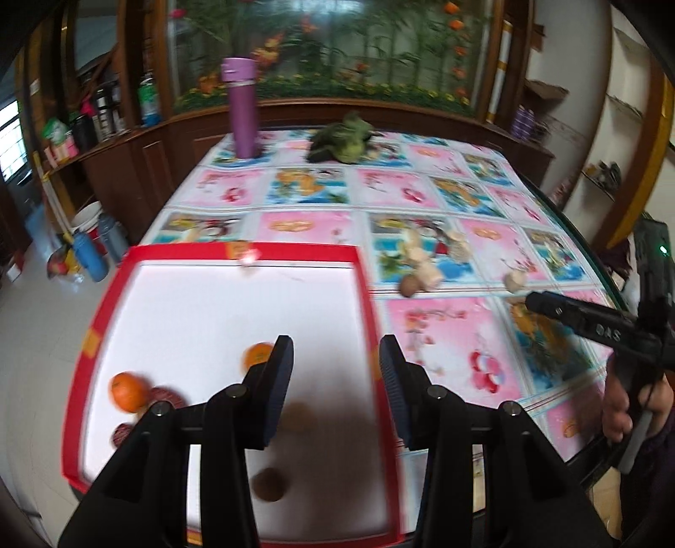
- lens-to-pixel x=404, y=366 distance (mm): 94
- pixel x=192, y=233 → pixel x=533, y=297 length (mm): 401
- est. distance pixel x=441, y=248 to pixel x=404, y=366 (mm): 254
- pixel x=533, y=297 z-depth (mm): 193
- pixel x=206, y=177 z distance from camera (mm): 406
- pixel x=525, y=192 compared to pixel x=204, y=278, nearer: pixel x=204, y=278
